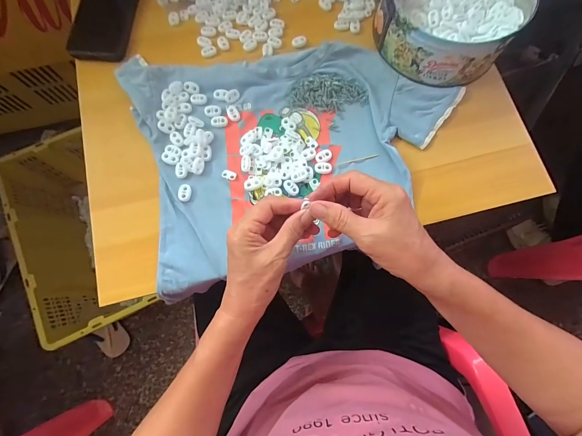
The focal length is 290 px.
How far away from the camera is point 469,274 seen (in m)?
0.261

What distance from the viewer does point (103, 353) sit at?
0.813 meters

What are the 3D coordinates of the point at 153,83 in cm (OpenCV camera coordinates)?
(-18.9, -18.5, 39.4)

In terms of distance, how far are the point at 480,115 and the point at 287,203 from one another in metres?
0.322

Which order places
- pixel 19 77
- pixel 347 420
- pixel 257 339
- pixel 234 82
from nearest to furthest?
pixel 347 420 → pixel 234 82 → pixel 257 339 → pixel 19 77

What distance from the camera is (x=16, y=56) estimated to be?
2.386 ft

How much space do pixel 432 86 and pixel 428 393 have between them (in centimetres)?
40.6

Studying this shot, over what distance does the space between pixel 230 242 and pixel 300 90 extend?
0.251m

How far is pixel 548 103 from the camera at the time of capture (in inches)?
28.59

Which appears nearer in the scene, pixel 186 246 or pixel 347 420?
pixel 347 420

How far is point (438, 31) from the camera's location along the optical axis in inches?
15.62

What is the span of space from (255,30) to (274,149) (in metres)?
0.201

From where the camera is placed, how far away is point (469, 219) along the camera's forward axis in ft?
2.345

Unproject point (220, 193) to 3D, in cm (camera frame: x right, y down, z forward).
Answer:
(-9.4, -3.3, 38.1)

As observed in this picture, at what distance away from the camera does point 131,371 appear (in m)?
0.804

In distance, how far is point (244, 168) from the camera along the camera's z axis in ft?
1.242

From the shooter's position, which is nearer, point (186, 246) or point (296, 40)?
point (186, 246)

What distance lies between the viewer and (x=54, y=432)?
666 millimetres

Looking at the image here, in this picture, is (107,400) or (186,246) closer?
(186,246)

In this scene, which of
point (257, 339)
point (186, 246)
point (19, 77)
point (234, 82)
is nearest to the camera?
point (186, 246)

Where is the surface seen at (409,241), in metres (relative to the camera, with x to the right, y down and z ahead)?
(0.102, 0.020, 0.248)

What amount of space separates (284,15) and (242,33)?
0.072 meters

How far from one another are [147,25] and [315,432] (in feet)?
1.843
